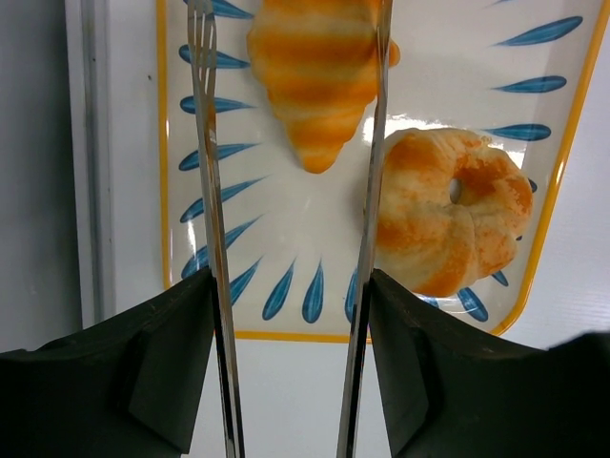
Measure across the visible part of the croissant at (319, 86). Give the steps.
Physical span ≈ 6.4 cm
Endpoints: (265, 86), (376, 86)
Span in pixels = 376 - 265 = 111 px
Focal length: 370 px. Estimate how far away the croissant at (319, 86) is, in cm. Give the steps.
Depth = focal length * physical span / span in pixels = 370 * 6.4 / 111 = 21.3 cm
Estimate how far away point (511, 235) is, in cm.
23.4
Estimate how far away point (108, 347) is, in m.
0.072
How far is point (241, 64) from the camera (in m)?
0.227
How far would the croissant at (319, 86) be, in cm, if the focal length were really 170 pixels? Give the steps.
Depth = focal length * physical span / span in pixels = 170 * 6.4 / 111 = 9.8 cm
